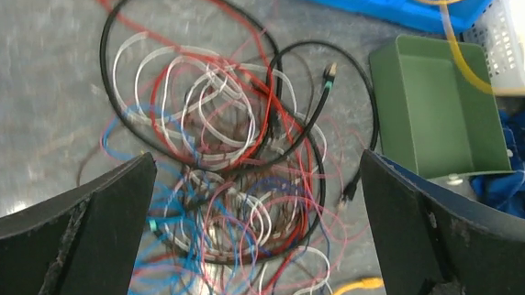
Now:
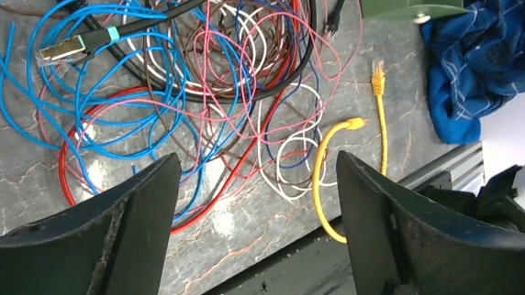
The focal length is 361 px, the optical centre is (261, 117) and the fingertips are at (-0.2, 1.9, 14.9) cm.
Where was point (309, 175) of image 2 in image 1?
out of view
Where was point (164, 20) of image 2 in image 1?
[194, 208]
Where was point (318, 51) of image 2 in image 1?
[332, 218]
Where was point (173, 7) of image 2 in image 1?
[201, 200]
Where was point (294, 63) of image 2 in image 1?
[302, 231]
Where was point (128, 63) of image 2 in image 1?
[164, 239]
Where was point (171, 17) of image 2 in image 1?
[199, 205]
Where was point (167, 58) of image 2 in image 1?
[191, 234]
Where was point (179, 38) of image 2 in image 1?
[202, 221]
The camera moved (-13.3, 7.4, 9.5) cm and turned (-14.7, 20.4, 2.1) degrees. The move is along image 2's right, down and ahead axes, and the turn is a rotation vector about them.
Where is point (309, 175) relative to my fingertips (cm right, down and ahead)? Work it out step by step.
Match in image 1: out of view, so can't triangulate
Depth by eye ≈ 35.7 cm
Right of the camera = (x - centre x) × depth / focal length = (309 - 261) × 35.7 / 361 = 4.7 cm
Down from the camera = (y - centre y) × depth / focal length = (175 - 117) × 35.7 / 361 = 5.7 cm
From the fingertips = (right, down, depth) - fingertips = (4.7, 5.7, 35.7) - (-0.2, 1.9, 14.9) = (4.9, 3.8, 20.8) cm
If I closed now, would that point be between the fingertips? no
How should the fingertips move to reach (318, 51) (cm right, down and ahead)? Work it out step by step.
Match in image 1: (332, 218)
Lens distortion: small
With the camera's turn undone = (332, 218) rotated by (14.7, -20.4, -2.1) degrees = (203, 121)
Shift in x = 203 - 318 = -115 px
Pixels from centre = 203 - 261 = -58 px
Depth = (focal length × move right - pixels from centre × move ahead) / shift = (361 × (-13.3) - (-58) × 9.5) / (-115) = (-4801.3 - (-551)) / (-115) = -4250.3 / (-115) = 37.0 cm
Right of the camera = (x - centre x) × depth / focal length = (318 - 261) × 37.0 / 361 = 5.8 cm
Down from the camera = (y - centre y) × depth / focal length = (51 - 117) × 37.0 / 361 = -6.8 cm
From the fingertips = (right, down, depth) - fingertips = (5.8, -6.8, 37.0) - (-0.2, 1.9, 14.9) = (6.0, -8.7, 22.1) cm
If I closed now, would that point be between the fingertips? no
